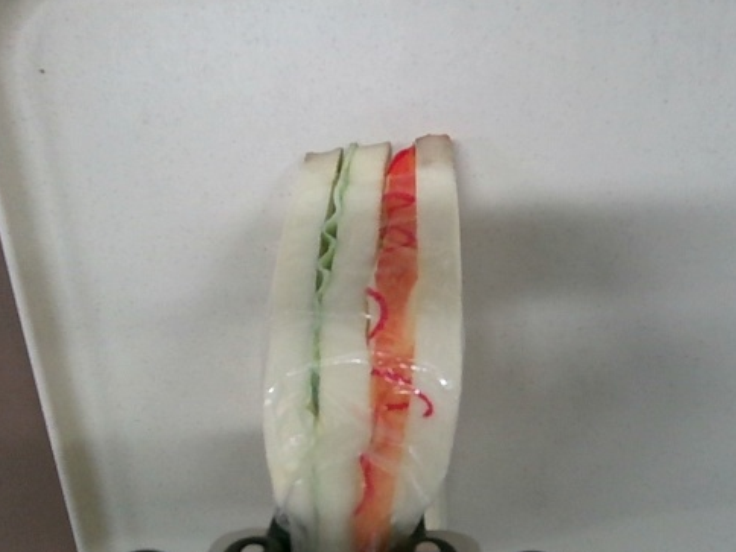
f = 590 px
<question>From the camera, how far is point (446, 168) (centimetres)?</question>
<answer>I'd say 17.0 centimetres.</answer>
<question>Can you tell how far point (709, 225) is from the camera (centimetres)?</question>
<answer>Roughly 18.7 centimetres from the viewpoint.</answer>
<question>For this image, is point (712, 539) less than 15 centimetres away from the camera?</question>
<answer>no</answer>
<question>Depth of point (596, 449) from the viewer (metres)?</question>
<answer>Its depth is about 0.206 metres.</answer>
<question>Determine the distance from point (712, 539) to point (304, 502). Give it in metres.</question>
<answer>About 0.180 metres, straight-line.</answer>
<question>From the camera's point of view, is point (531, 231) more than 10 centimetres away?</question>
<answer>yes</answer>
